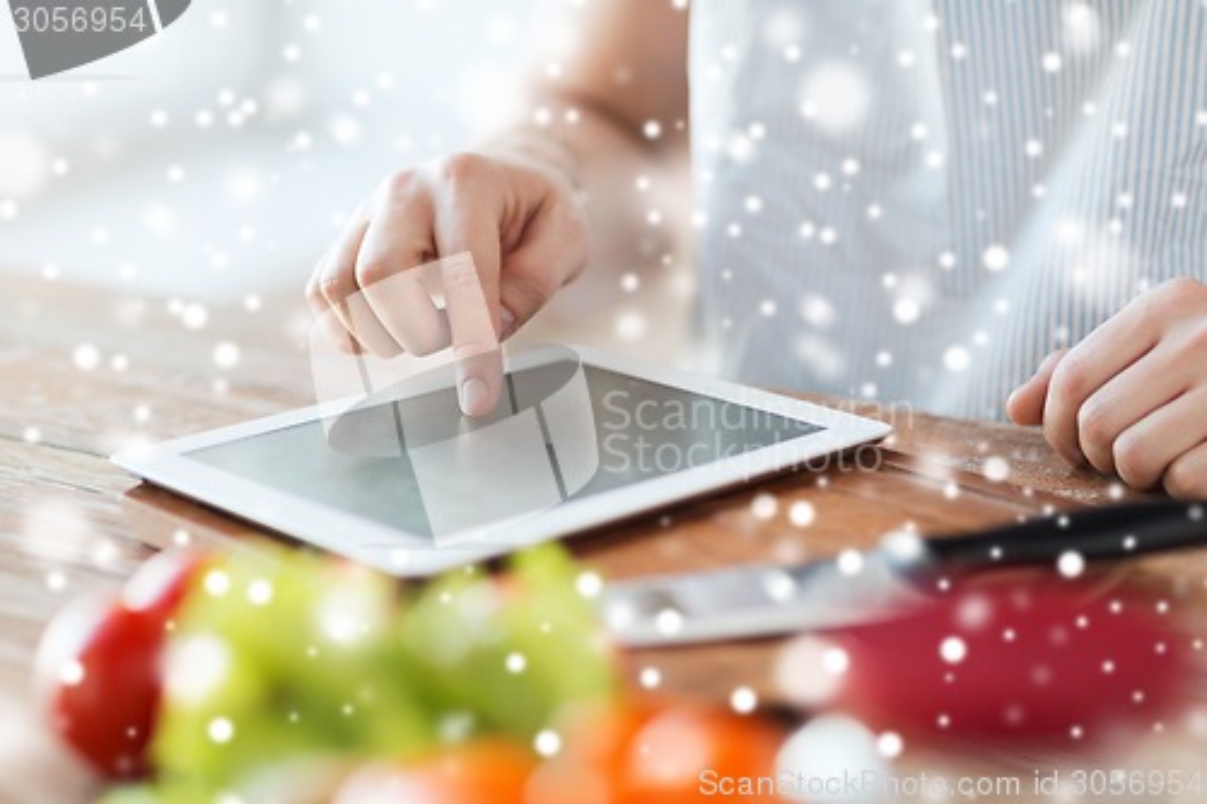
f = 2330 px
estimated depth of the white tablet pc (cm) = 90.6
